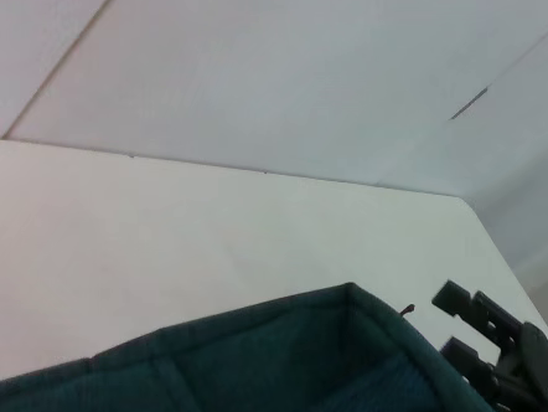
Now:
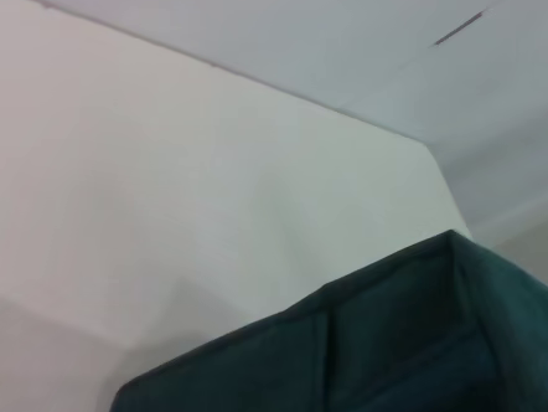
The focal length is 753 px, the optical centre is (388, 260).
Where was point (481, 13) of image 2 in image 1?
[487, 87]
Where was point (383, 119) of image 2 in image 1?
[418, 184]
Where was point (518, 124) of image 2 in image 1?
[546, 167]
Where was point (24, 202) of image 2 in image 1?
[135, 311]
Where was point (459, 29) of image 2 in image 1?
[468, 104]
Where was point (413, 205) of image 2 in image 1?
[454, 255]
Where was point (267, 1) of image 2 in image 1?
[301, 118]
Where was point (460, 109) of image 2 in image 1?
[487, 164]
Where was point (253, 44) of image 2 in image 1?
[295, 149]
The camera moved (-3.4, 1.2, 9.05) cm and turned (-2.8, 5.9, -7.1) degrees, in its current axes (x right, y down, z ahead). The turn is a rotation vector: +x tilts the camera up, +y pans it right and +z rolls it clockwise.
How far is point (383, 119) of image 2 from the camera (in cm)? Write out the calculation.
In image 1: (418, 184)
Lens distortion: small
With the camera's turn undone = (418, 184) rotated by (2.8, -5.9, 7.1) degrees = (352, 146)
Parallax in x = 352 - 383 = -31 px
Pixels from centre = 352 - 388 = -36 px
Depth = (focal length * move right - pixels from centre * move ahead) / parallax = (753 * (-3.4) - (-36) * 9.05) / (-31) = (-2560.2 - (-325.8)) / (-31) = -2234.4 / (-31) = 72.1 cm
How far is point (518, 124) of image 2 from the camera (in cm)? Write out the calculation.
In image 1: (546, 167)
Lens distortion: small
With the camera's turn undone = (546, 167) rotated by (2.8, -5.9, 7.1) degrees = (480, 147)
Parallax in x = 480 - 518 = -38 px
Pixels from centre = 480 - 388 = 92 px
Depth = (focal length * move right - pixels from centre * move ahead) / parallax = (753 * (-3.4) - 92 * 9.05) / (-38) = (-2560.2 - 832.6) / (-38) = -3392.8 / (-38) = 89.3 cm
